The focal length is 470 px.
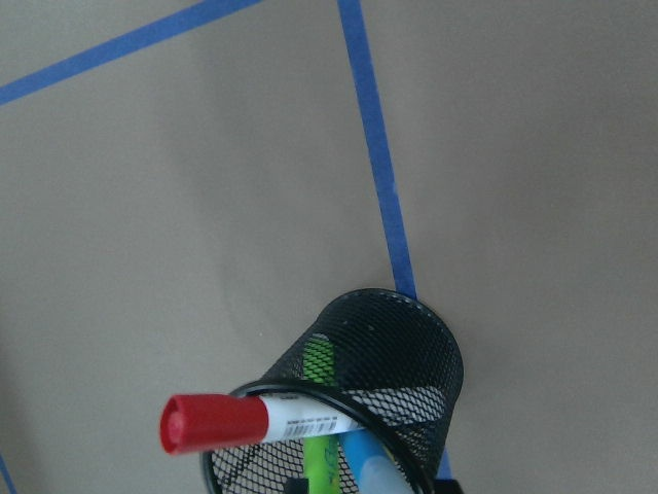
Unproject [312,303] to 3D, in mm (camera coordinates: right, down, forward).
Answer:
(-9, 31, 256)

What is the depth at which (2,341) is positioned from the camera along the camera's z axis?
36.7 centimetres

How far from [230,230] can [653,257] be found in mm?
199

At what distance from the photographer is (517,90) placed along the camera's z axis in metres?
0.19

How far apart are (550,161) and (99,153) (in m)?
0.24

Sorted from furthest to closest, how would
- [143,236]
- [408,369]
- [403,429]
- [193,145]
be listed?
[143,236], [193,145], [408,369], [403,429]

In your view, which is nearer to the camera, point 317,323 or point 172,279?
point 317,323

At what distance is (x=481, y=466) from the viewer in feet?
0.81

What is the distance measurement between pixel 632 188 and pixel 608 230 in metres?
0.02

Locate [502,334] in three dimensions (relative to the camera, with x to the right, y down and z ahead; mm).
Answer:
(81, 42, 223)

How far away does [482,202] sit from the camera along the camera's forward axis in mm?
209

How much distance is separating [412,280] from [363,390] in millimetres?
71

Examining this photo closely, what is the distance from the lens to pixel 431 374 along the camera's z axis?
204 millimetres

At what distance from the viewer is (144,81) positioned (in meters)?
0.26

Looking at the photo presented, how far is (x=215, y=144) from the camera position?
250 millimetres

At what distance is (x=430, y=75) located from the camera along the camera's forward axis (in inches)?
7.99

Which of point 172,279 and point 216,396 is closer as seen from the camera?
point 216,396

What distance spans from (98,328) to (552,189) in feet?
0.96

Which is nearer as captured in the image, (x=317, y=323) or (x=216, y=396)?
(x=216, y=396)

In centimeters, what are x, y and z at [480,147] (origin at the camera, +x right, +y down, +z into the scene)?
(6.5, -4.2, 20.4)

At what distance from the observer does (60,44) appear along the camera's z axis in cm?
26.9

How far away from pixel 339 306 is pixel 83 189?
179 millimetres

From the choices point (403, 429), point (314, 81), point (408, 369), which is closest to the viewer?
point (403, 429)
